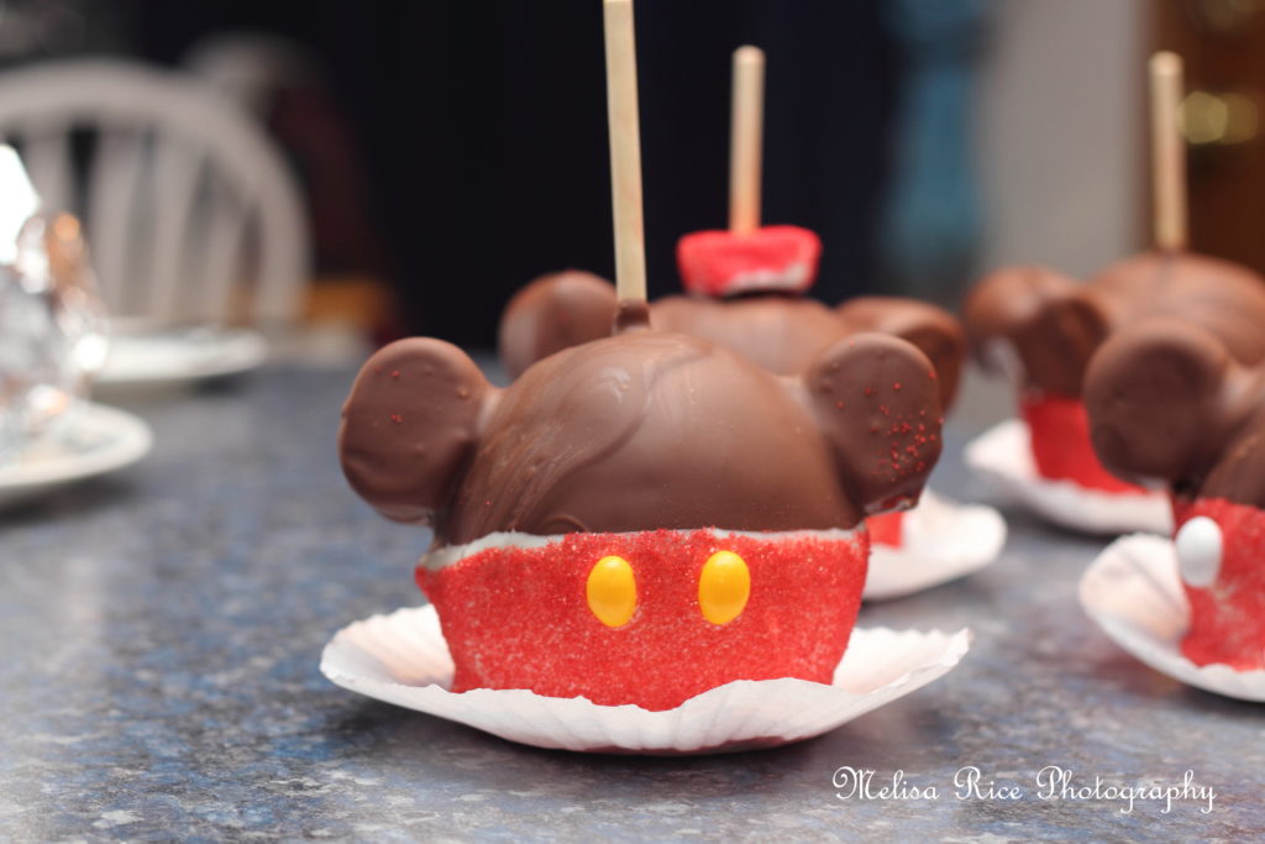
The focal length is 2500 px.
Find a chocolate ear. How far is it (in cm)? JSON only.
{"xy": [411, 426], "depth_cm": 46.0}
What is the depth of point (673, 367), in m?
0.455
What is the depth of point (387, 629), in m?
0.505
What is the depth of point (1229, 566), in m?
0.482
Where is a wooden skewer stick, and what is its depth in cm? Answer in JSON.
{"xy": [1168, 153], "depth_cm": 62.4}
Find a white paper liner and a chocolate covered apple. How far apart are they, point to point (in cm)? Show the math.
White paper liner: at (593, 728), depth ≈ 43.9 cm
Chocolate covered apple: at (644, 503), depth ≈ 44.4 cm
Gap across the image ≈ 4.0 cm
Depth gap = 44.4 − 43.9 = 0.5 cm
Straight-line distance = √(gap across the image² + depth gap²) = √(4.0² + 0.5²) = 4.0 cm
